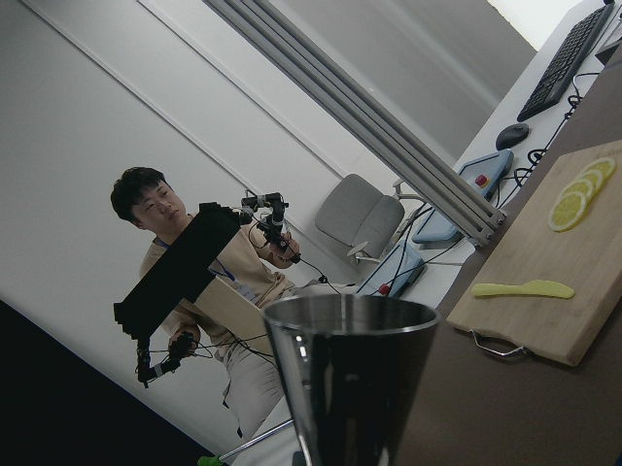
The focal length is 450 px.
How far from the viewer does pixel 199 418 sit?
2.442 metres

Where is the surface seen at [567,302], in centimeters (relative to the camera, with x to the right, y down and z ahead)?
(27.6, 7.2, 48.8)

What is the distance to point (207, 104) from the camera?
2.582 metres

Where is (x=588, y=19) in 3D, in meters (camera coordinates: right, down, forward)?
(0.836, -0.653, 1.356)

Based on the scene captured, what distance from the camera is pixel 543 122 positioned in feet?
3.867

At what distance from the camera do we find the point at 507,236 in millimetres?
686

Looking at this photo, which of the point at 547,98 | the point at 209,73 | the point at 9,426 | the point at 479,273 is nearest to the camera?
the point at 479,273

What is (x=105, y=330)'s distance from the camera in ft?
7.761

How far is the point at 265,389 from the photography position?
1.493 m

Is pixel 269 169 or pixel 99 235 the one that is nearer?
pixel 99 235

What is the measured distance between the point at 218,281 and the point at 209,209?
7.98 inches

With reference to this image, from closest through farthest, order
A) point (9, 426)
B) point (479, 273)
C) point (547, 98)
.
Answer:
point (479, 273), point (547, 98), point (9, 426)

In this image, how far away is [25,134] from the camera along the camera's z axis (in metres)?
2.346

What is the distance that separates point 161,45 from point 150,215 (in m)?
1.366

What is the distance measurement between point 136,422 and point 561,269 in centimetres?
232.5

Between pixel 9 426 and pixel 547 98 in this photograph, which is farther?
pixel 9 426

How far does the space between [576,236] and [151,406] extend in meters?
2.361

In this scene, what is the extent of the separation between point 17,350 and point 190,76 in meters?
1.695

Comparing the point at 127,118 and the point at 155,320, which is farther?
the point at 127,118

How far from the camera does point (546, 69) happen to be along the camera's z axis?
1.380 meters

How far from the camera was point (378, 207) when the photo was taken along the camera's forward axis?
2633mm

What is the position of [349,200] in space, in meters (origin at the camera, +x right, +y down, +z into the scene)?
(0.219, -0.204, 2.619)

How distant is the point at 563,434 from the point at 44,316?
2.483m
